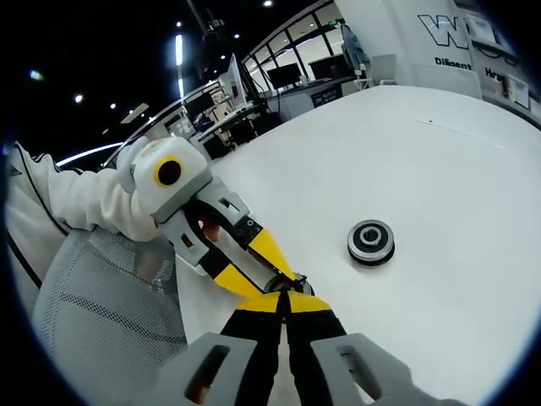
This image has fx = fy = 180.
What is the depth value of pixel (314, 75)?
2745 millimetres
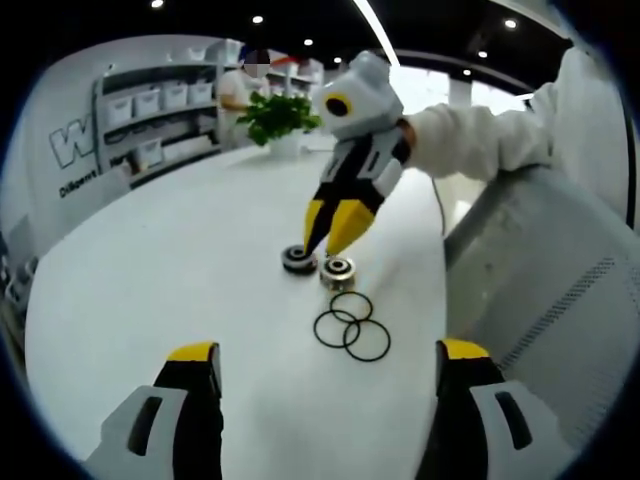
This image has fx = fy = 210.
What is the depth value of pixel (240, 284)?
235 millimetres
